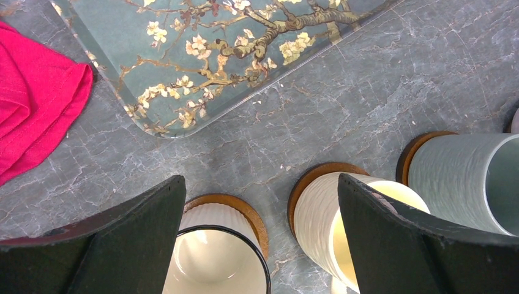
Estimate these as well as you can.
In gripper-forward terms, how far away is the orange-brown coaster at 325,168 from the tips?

8.4 centimeters

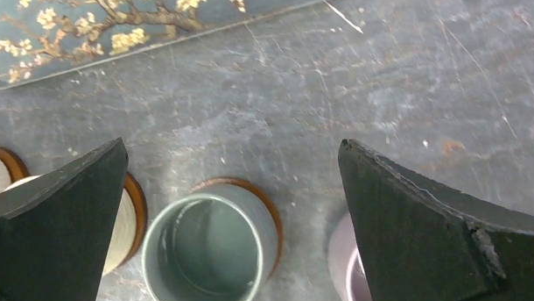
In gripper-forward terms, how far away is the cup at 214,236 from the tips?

4.8 centimeters

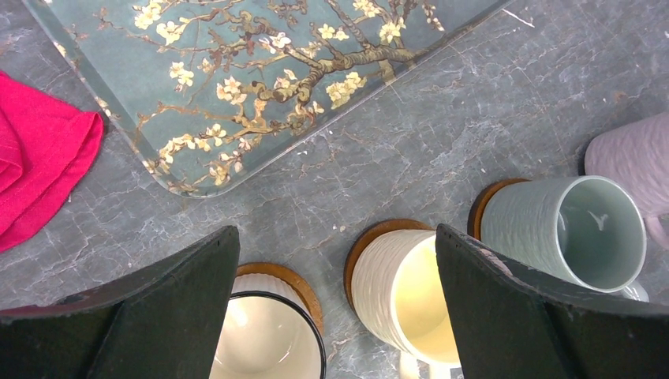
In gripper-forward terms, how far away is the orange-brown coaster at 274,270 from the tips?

5.3 centimeters

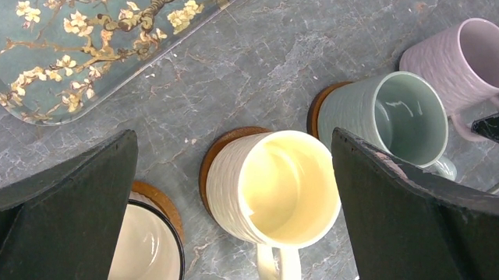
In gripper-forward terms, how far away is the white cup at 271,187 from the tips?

6.6 centimeters

